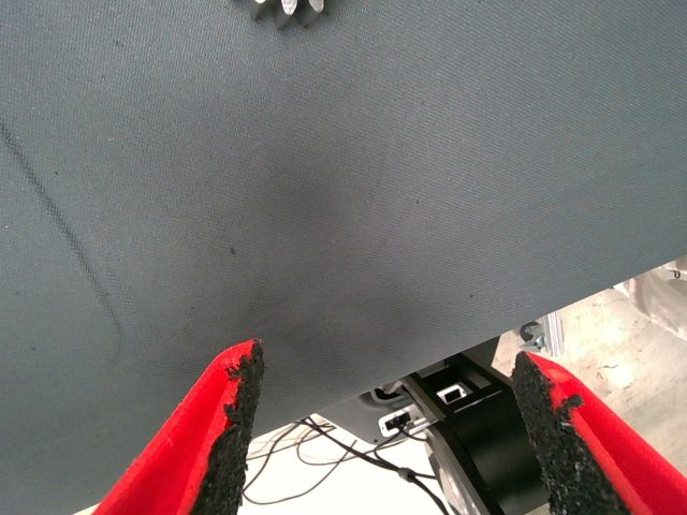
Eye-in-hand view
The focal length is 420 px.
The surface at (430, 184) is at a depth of 169 mm.
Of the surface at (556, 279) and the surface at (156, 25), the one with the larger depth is the surface at (556, 279).
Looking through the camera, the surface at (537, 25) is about 159 mm away.
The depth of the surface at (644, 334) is 1481 mm.
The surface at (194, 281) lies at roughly 157 mm from the camera.
